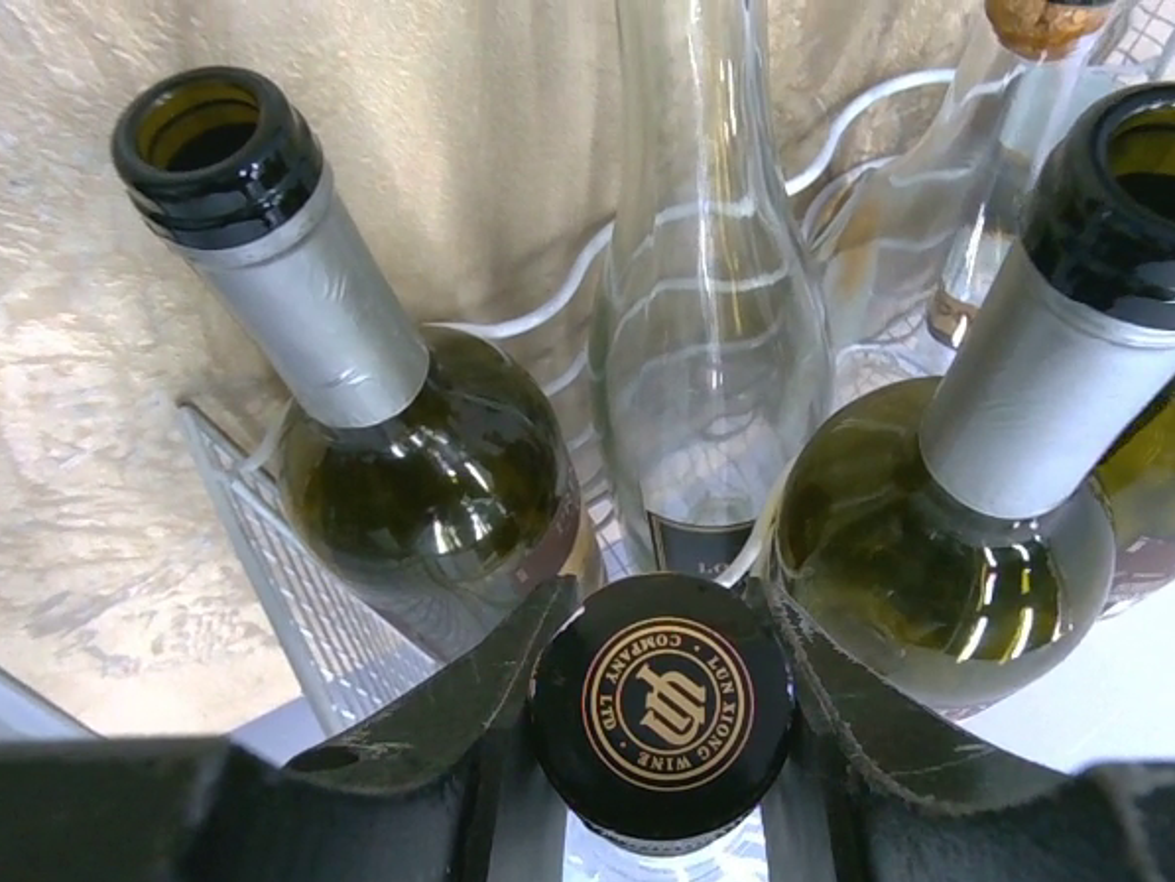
Would a camera move just long enough to touch the black cap near (664,688) be too short to touch the wine bottle near (426,471)?
Answer: Yes
Told to pick the object farther left in the photo, which should the robot choose: the wine bottle near (426,471) or the black cap near (664,688)?
Answer: The wine bottle
After a 180-degree roll of the camera about its lens axis, is the wine bottle near (426,471) pictured to the right or left of the black cap near (664,688)?
Answer: Right
Imagine walking toward the camera from a point far beyond both objects along its line of sight. Which would you reach first, the wine bottle near (426,471) or the black cap near (664,688)?
Answer: The wine bottle
